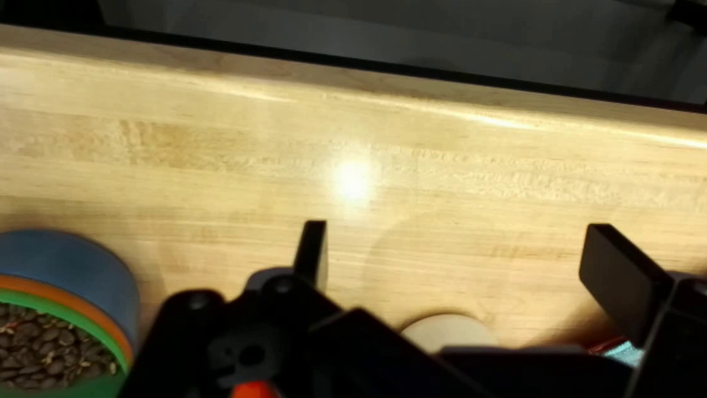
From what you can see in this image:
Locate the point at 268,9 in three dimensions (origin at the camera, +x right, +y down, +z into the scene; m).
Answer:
(-0.198, -0.440, 1.082)

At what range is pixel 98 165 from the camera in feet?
0.805

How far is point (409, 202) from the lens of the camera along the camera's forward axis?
0.904 feet

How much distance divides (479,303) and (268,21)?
37.60 inches

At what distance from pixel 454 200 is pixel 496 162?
33mm

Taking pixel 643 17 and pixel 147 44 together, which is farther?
pixel 643 17

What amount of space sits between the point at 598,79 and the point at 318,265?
141.0cm

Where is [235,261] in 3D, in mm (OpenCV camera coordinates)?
(-72, 38, 291)

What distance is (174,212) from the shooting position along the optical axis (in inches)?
10.50

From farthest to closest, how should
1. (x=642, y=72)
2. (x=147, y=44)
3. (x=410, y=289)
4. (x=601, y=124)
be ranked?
(x=642, y=72), (x=410, y=289), (x=601, y=124), (x=147, y=44)

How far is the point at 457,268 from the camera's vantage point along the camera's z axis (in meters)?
0.311

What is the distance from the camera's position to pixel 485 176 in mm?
268

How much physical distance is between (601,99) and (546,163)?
0.165ft

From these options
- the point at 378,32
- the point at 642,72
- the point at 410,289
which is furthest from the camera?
the point at 642,72

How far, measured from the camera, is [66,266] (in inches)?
9.76

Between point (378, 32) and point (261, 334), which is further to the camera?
point (378, 32)

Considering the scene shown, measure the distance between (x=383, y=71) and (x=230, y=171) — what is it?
9.8 centimetres

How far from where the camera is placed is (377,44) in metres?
1.169

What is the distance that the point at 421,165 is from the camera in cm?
26.0

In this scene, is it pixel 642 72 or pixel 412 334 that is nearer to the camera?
pixel 412 334

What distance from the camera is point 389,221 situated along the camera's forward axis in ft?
0.928

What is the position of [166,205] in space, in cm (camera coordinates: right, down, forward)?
(-10.4, 0.4, 26.3)

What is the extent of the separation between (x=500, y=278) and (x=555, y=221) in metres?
0.056
